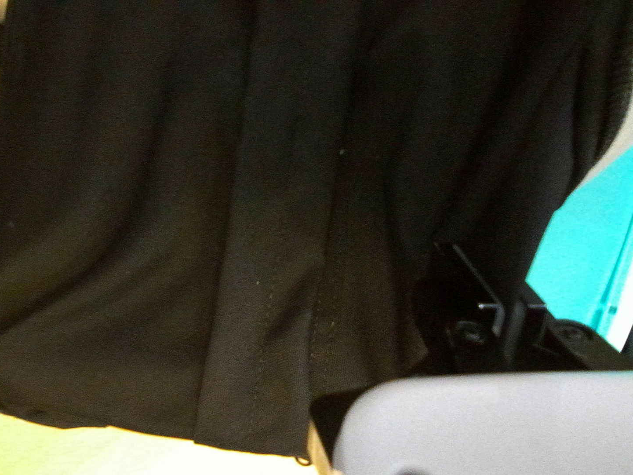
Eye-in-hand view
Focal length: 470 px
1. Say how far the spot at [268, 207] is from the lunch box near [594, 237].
0.163 m
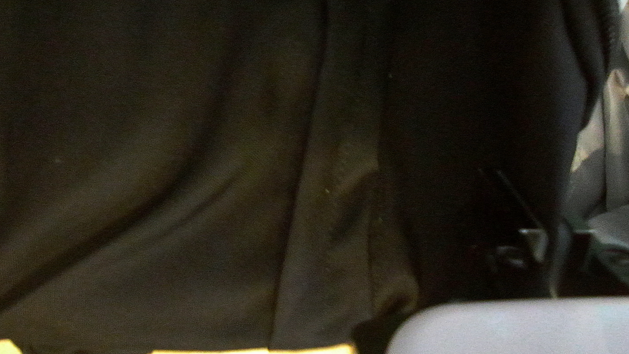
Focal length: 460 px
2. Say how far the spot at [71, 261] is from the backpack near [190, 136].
0.068 m
